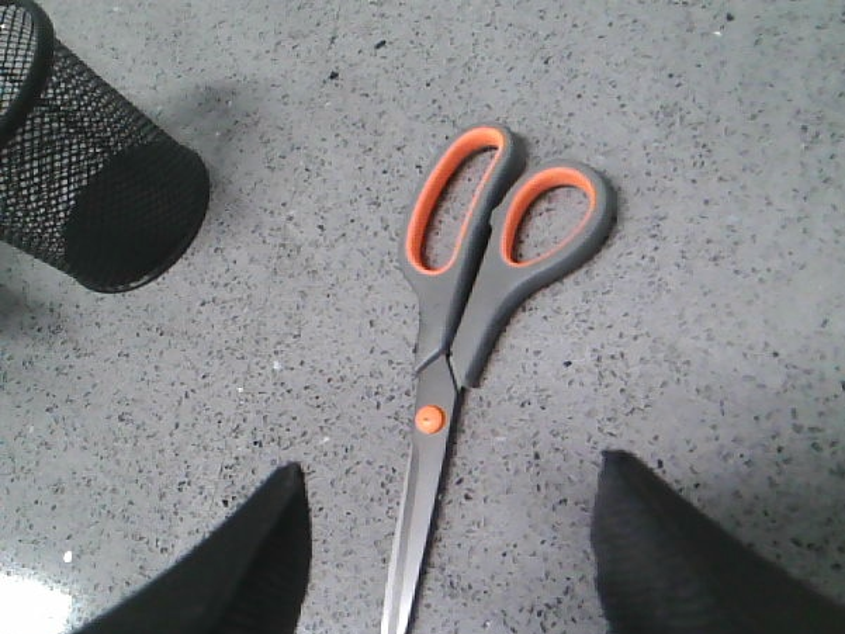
Measured at the fingertips, my distance to the scissors is 141 mm.
